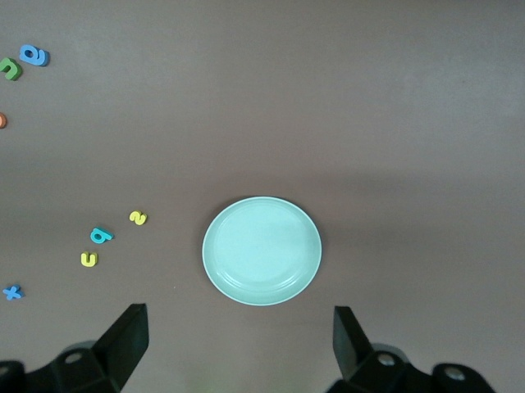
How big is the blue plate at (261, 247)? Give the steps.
Actual span ≈ 19.6 cm
Opposite edges: (203, 251), (321, 251)
Span in the image = 321 - 203 = 118 px
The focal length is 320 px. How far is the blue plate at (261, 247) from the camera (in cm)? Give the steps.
Depth = focal length * actual span / span in the image = 320 * 19.6 / 118 = 53.2 cm
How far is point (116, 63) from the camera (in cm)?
46.0
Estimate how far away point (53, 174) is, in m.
0.50
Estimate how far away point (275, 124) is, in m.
0.49
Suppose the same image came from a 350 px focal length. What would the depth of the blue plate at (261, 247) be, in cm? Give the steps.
Depth = focal length * actual span / span in the image = 350 * 19.6 / 118 = 58.1 cm
